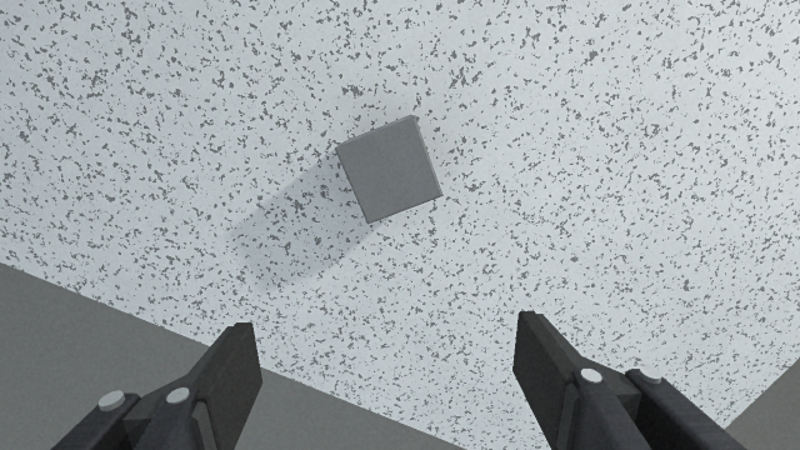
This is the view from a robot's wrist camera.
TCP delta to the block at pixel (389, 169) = Right 3 millimeters, up 43 millimeters and forward 100 millimeters
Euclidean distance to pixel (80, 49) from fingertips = 266 millimeters
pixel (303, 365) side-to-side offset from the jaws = Left 71 millimeters
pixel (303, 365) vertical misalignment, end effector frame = Down 131 millimeters
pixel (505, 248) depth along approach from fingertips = 145 millimeters
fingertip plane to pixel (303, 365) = 149 millimeters
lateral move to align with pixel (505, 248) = Right 92 millimeters
